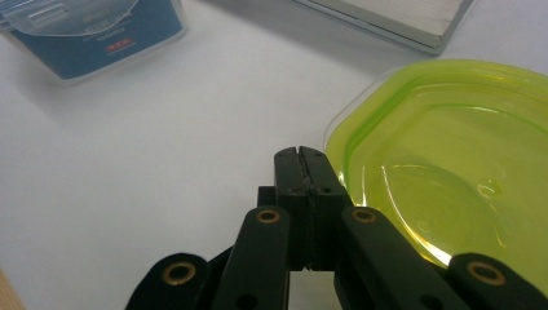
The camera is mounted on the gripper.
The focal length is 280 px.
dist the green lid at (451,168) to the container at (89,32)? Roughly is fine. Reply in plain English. About 24 centimetres.
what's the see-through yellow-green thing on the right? It looks like a translucent plastic lid or shallow container.
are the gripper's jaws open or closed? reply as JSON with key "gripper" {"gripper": "closed"}
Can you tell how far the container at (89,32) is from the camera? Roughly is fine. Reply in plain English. It's roughly 19 centimetres from the lens.
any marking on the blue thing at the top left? Yes, it has a small red patch with some small, unreadable light print near it.
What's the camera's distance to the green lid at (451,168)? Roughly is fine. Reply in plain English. 16 centimetres from the camera.
